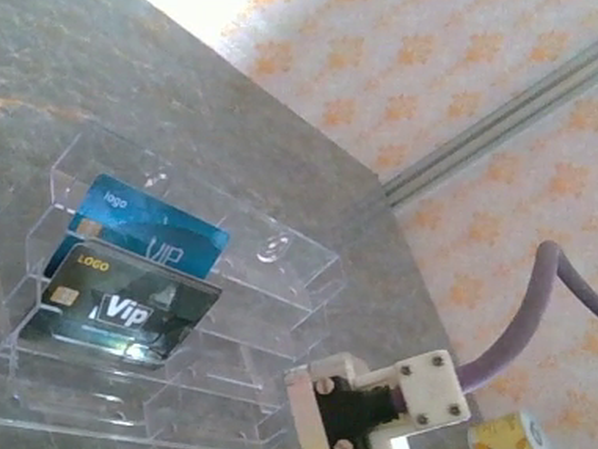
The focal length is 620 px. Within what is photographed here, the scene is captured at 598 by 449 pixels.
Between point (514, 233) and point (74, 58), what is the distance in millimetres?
652

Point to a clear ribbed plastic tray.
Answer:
[244,424]

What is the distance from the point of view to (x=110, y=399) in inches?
12.36

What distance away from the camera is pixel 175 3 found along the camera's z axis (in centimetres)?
67.6

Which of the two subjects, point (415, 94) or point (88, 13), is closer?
point (88, 13)

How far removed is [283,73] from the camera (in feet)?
2.60

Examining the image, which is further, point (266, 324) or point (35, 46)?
point (35, 46)

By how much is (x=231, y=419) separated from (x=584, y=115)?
72.4 cm

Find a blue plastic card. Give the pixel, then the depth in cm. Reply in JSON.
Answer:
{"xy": [153, 223], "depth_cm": 28.7}

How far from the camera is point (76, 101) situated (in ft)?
1.46

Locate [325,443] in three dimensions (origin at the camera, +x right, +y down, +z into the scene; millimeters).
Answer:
(8, 63, 176)

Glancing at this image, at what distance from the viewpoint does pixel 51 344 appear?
266 mm

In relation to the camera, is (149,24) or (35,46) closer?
(35,46)

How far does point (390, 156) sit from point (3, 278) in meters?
0.75

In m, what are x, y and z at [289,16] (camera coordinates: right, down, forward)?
(-0.013, -0.238, 0.735)

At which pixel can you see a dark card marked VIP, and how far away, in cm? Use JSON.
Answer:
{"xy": [126, 310], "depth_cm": 28.6}

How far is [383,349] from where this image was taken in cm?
64.8

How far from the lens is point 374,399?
177mm

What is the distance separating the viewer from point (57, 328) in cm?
26.5

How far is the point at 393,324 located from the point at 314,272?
32.1 cm
